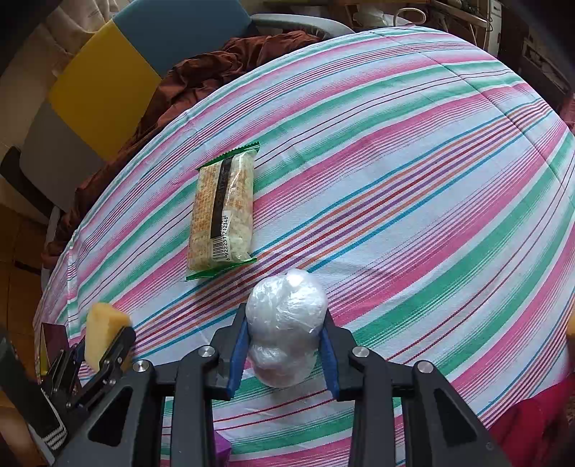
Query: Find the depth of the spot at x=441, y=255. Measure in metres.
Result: Approximately 0.111 metres.
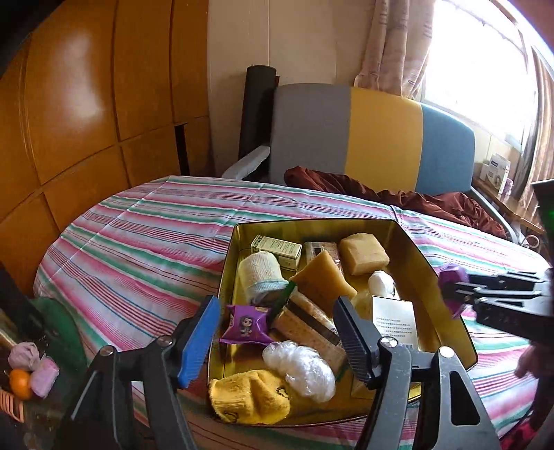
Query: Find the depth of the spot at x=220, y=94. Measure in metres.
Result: Approximately 1.093 metres.
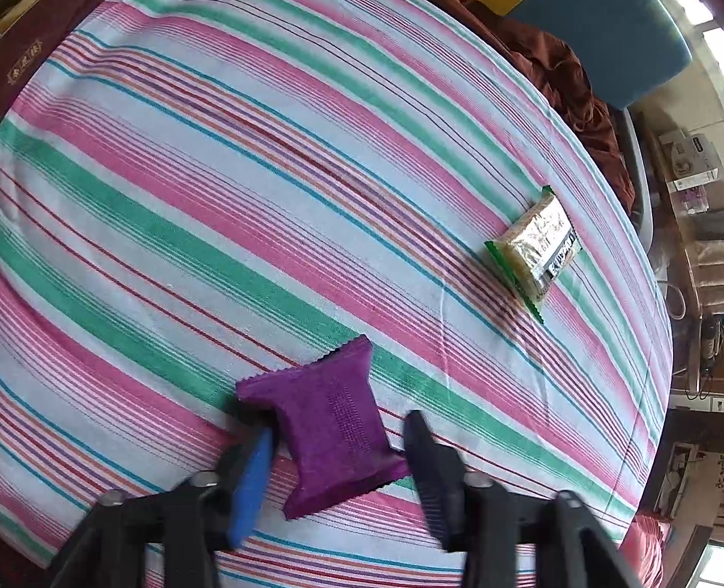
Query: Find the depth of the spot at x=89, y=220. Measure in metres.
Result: Approximately 0.097 metres.
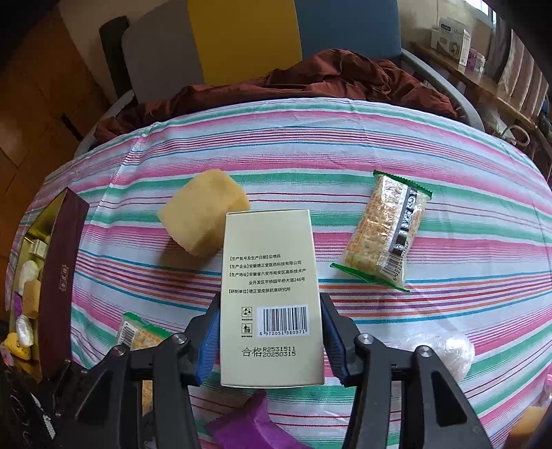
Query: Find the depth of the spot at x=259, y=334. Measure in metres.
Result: Approximately 0.093 metres.
